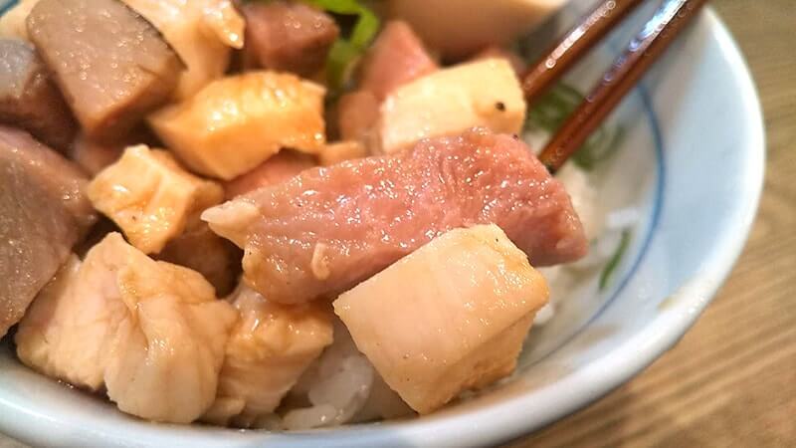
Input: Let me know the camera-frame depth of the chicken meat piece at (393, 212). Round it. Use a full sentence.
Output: The chicken meat piece at (393, 212) appears at a camera distance of 5 inches.
